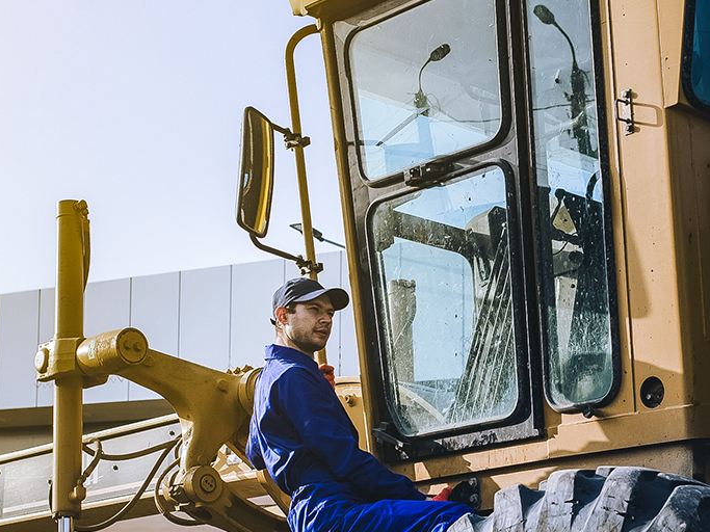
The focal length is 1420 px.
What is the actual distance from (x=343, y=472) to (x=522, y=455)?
583 mm

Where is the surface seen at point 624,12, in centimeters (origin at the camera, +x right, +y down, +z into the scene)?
(83, -78, 443)

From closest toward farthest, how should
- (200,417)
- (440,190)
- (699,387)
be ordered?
(699,387), (440,190), (200,417)

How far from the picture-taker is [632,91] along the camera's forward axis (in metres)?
4.37

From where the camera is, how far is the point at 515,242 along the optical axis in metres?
4.67

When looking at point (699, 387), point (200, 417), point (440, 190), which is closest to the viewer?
point (699, 387)

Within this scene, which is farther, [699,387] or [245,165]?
[245,165]

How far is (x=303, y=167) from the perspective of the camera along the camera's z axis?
548 cm

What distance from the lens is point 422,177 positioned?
5.07 metres

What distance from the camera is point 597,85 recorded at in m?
4.48

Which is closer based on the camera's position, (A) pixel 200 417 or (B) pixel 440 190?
(B) pixel 440 190

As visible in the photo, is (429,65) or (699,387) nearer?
(699,387)

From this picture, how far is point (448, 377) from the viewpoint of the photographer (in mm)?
4882

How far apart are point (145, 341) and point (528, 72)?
1863 mm

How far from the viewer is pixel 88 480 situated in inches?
267

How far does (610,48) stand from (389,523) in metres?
1.62

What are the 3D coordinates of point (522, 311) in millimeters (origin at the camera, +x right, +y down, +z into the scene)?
(544, 145, 4617)

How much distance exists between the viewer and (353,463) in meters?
4.45

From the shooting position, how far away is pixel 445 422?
16.0 ft

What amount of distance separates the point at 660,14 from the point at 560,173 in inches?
23.0

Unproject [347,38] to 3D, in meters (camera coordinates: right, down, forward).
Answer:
(-0.02, -0.83, 5.39)

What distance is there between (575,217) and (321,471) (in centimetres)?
114

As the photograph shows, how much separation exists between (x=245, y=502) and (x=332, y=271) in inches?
390
